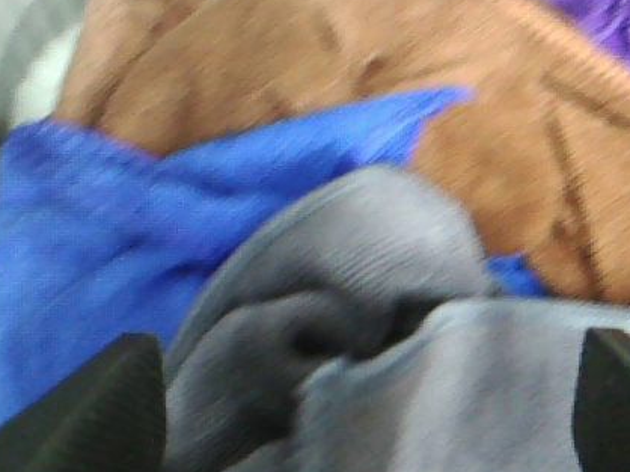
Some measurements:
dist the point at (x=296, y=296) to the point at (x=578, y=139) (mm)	94
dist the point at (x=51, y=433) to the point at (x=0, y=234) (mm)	100
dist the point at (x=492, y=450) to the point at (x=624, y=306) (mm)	61
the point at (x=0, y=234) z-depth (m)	0.178
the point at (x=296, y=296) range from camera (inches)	6.3
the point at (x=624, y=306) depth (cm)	19.8
